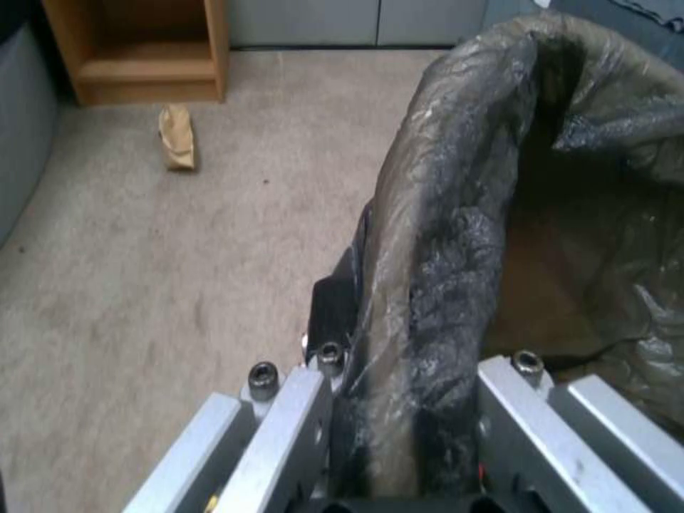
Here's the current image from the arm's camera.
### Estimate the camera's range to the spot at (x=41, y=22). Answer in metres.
Around 0.92 metres.

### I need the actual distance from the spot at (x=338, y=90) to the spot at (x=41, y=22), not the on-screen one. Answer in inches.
Around 33 inches.

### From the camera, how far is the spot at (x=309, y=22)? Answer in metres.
Around 1.36 metres.

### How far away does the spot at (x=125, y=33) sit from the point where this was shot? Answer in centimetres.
Around 121 centimetres.

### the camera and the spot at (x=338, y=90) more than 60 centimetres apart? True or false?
True.

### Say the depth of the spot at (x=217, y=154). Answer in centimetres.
Around 98 centimetres.

